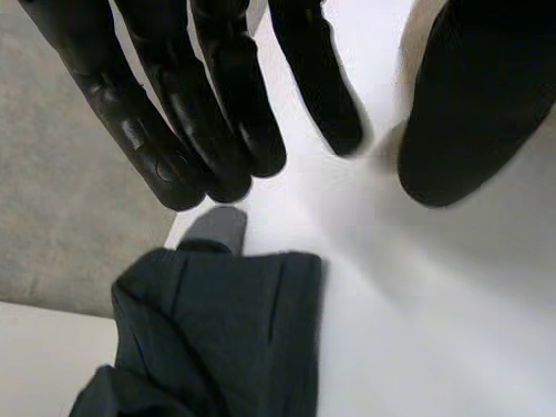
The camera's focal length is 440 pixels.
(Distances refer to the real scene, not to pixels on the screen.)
Tell me the distance between the spot at (248, 215) and the spot at (454, 314).
Answer: Approx. 223 millimeters
Where in the image do you see the dark garment, and how far from the camera (in mm)?
Answer: (207, 363), 316 millimeters
